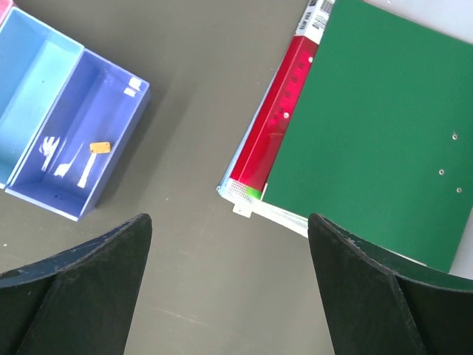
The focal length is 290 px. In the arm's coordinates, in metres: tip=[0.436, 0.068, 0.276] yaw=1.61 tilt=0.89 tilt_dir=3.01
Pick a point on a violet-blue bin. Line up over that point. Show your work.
Violet-blue bin: pixel (126, 133)
Where the gripper would land: (193, 193)
Gap right in the picture ≈ -0.080 m
Gap up in the picture ≈ 0.071 m
Picture right, in the arm's axes = (cos(yaw), sin(yaw)) = (cos(1.61), sin(1.61)) = (-0.039, 0.999)
Picture up, in the arm's axes = (-sin(yaw), cos(yaw)) = (-0.999, -0.039)
Move = gap right × picture right + gap up × picture up = -0.080 × (-0.039, 0.999) + 0.071 × (-0.999, -0.039) = (-0.068, -0.083) m
Goal = tip + move = (0.436, 0.068) + (-0.068, -0.083) = (0.368, -0.015) m
Distance to move = √((-0.068)² + (-0.083)²) = 0.107 m
Already lined up (within 0.02 m)? 0.107 ≥ 0.02, so no
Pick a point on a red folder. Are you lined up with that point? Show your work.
Red folder: pixel (277, 122)
Where the gripper would land: (193, 193)
Gap right in the picture ≈ 0.113 m
Gap up in the picture ≈ 0.099 m
Picture right, in the arm's axes = (cos(yaw), sin(yaw)) = (cos(1.61), sin(1.61)) = (-0.039, 0.999)
Picture up, in the arm's axes = (-sin(yaw), cos(yaw)) = (-0.999, -0.039)
Move = gap right × picture right + gap up × picture up = 0.113 × (-0.039, 0.999) + 0.099 × (-0.999, -0.039) = (-0.103, 0.109) m
Goal = tip + move = (0.436, 0.068) + (-0.103, 0.109) = (0.333, 0.177) m
Distance to move = √((-0.103)² + 0.109²) = 0.150 m
Lined up (within 0.02 m)? 0.150 ≥ 0.02, so no
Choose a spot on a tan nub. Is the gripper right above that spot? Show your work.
Tan nub: pixel (100, 147)
Where the gripper would land: (193, 193)
Gap right in the picture ≈ -0.112 m
Gap up in the picture ≈ 0.056 m
Picture right, in the arm's axes = (cos(yaw), sin(yaw)) = (cos(1.61), sin(1.61)) = (-0.039, 0.999)
Picture up, in the arm's axes = (-sin(yaw), cos(yaw)) = (-0.999, -0.039)
Move = gap right × picture right + gap up × picture up = -0.112 × (-0.039, 0.999) + 0.056 × (-0.999, -0.039) = (-0.052, -0.114) m
Goal = tip + move = (0.436, 0.068) + (-0.052, -0.114) = (0.384, -0.046) m
Distance to move = √((-0.052)² + (-0.114)²) = 0.125 m
Lined up (within 0.02 m)? 0.125 ≥ 0.02, so no
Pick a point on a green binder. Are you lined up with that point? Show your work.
Green binder: pixel (377, 126)
Where the gripper would land: (193, 193)
Gap right in the picture ≈ 0.249 m
Gap up in the picture ≈ 0.096 m
Picture right, in the arm's axes = (cos(yaw), sin(yaw)) = (cos(1.61), sin(1.61)) = (-0.039, 0.999)
Picture up, in the arm's axes = (-sin(yaw), cos(yaw)) = (-0.999, -0.039)
Move = gap right × picture right + gap up × picture up = 0.249 × (-0.039, 0.999) + 0.096 × (-0.999, -0.039) = (-0.106, 0.245) m
Goal = tip + move = (0.436, 0.068) + (-0.106, 0.245) = (0.330, 0.313) m
Distance to move = √((-0.106)² + 0.245²) = 0.267 m
Lined up (within 0.02 m)? 0.267 ≥ 0.02, so no
